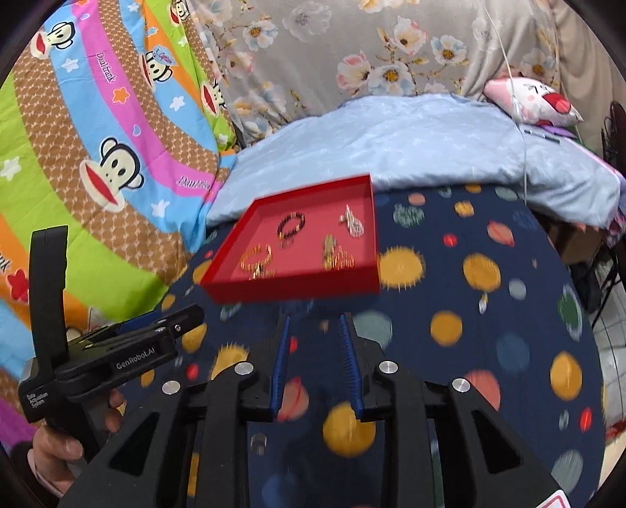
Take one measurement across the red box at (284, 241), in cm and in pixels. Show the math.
True size ~ 24.9 cm
Opposite edges: (219, 247), (376, 233)
Apparent size = sqrt((376 - 219)**2 + (247 - 233)**2) = 158 px
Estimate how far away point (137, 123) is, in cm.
49.8
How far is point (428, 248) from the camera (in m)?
0.30
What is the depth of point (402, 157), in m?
0.47
